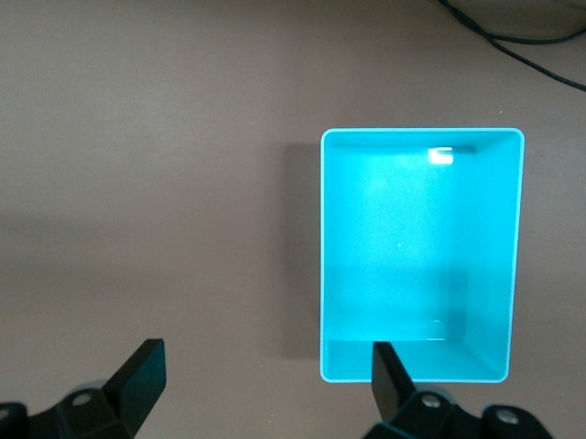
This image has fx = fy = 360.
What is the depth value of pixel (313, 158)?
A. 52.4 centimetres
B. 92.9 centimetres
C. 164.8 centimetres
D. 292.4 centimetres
A
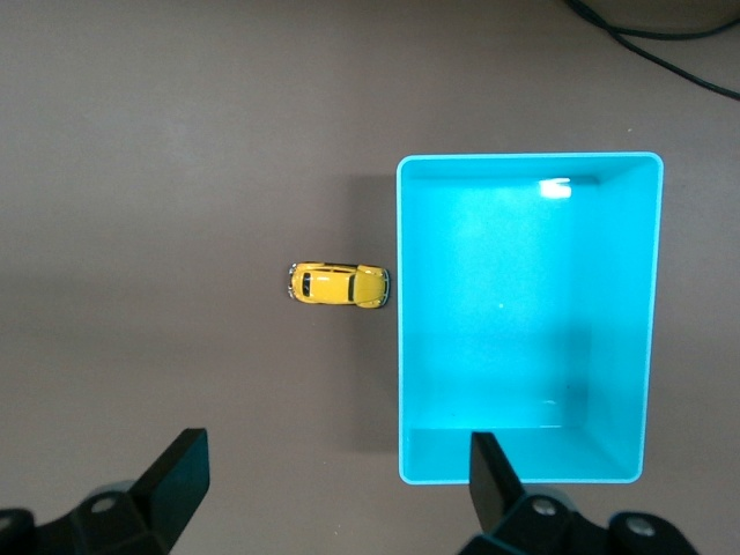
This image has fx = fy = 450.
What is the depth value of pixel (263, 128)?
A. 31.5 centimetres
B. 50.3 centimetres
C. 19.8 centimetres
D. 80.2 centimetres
B
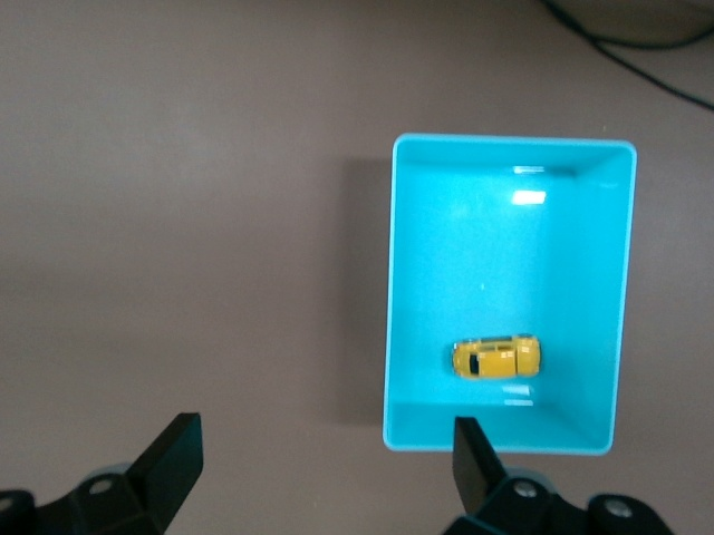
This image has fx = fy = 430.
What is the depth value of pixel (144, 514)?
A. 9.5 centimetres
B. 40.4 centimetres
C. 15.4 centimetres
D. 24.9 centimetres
A
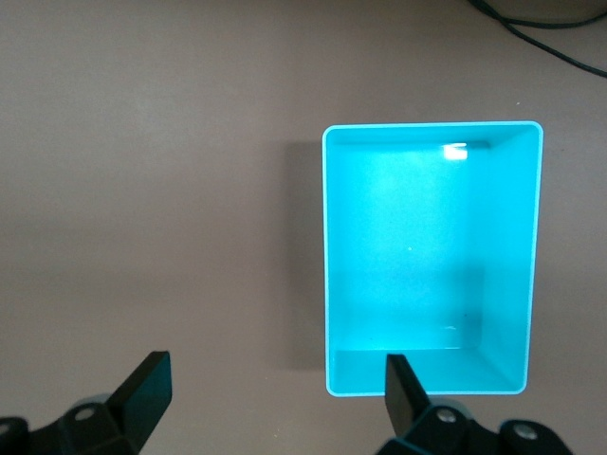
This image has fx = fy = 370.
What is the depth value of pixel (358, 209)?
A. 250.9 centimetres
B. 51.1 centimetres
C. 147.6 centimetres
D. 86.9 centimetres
B
